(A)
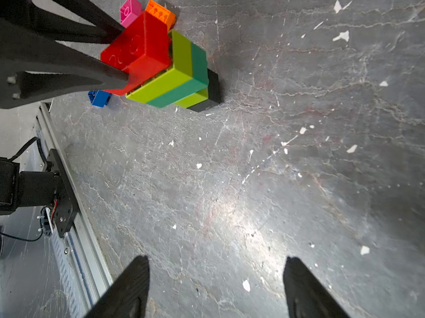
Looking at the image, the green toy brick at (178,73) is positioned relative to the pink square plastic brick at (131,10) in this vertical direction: down.
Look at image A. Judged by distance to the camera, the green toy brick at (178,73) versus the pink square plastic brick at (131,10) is closer.
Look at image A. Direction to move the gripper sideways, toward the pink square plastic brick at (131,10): left.
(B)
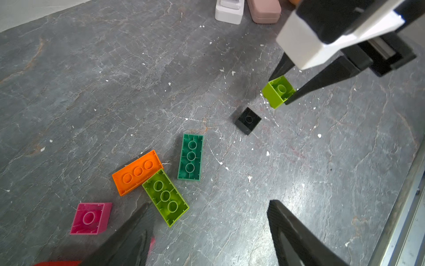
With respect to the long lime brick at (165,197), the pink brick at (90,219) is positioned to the left in the frame.
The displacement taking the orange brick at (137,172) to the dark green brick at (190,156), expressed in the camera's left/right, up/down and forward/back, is 3.0 inches to the right, 0.8 inches up and 0.3 inches forward.
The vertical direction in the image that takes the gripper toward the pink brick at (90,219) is down.
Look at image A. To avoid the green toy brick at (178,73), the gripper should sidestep right.
